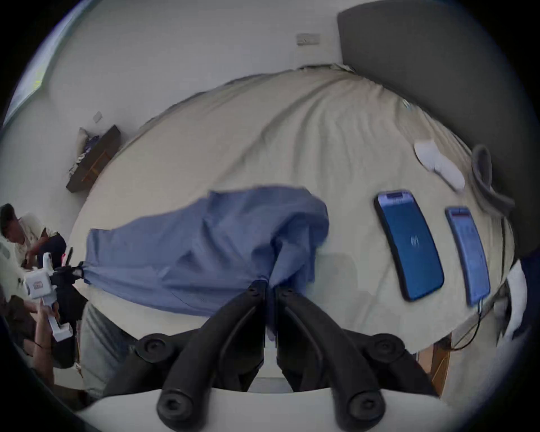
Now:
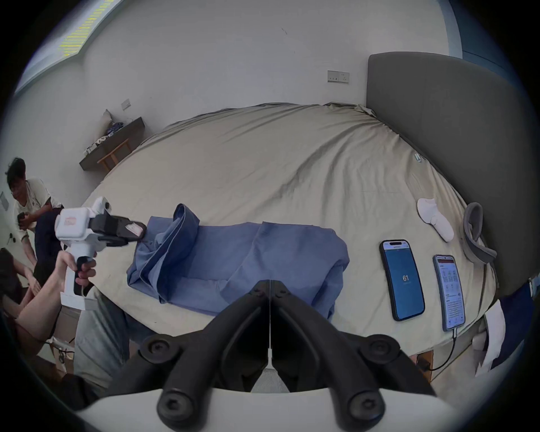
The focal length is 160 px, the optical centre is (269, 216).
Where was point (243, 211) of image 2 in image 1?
[204, 188]
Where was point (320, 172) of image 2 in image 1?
[290, 129]
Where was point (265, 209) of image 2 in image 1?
[227, 179]
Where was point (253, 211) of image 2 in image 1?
[214, 186]
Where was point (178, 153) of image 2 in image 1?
[149, 148]
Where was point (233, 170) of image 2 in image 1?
[197, 149]
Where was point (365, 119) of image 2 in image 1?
[342, 75]
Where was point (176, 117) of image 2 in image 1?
[149, 115]
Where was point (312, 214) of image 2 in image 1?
[281, 173]
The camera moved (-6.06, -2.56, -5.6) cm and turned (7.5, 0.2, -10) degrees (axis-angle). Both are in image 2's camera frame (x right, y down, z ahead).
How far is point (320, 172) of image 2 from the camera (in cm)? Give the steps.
Match in image 1: (290, 129)
Lens distortion: too large to triangulate
Depth ≈ 41.3 cm
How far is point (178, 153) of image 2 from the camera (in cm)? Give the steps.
Match in image 1: (149, 148)
Lens distortion: too large to triangulate
Depth ≈ 66.0 cm
